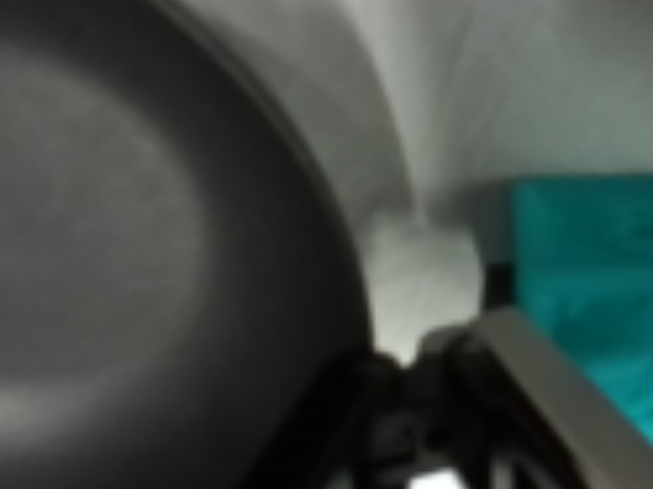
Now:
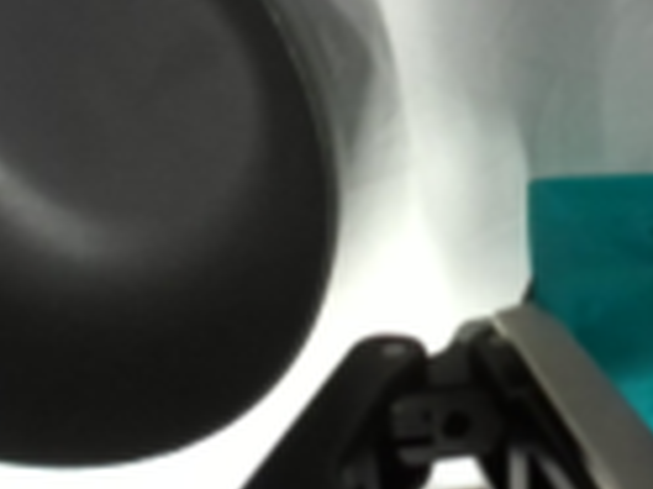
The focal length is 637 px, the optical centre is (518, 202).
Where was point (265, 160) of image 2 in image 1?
[211, 279]
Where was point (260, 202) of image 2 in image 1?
[206, 327]
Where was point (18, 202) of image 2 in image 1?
out of view
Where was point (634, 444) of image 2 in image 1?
on the gripper
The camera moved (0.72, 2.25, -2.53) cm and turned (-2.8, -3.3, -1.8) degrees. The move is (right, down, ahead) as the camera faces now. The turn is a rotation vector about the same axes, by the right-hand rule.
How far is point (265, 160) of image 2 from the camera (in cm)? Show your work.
In image 1: (211, 279)
Lens distortion: small
Without the rotation = (211, 279) rotated by (2.8, 3.3, 1.8) degrees = (255, 237)
Disparity in y = 237 - 160 = 77 px
Pixels from centre = 237 - 202 = 35 px
Depth = (focal length * move down - pixels from centre * move ahead) / disparity = (637 * 2.25 - 35 * (-2.53)) / 77 = (1433.25 - (-88.55)) / 77 = 1521.8 / 77 = 19.8 cm
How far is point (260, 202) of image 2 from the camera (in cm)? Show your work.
In image 1: (206, 327)
Lens distortion: small
Without the rotation = (206, 327) rotated by (2.8, 3.3, 1.8) degrees = (249, 283)
Disparity in y = 283 - 202 = 81 px
Pixels from centre = 283 - 202 = 81 px
Depth = (focal length * move down - pixels from centre * move ahead) / disparity = (637 * 2.25 - 81 * (-2.53)) / 81 = (1433.25 - (-204.93)) / 81 = 1638.18 / 81 = 20.2 cm
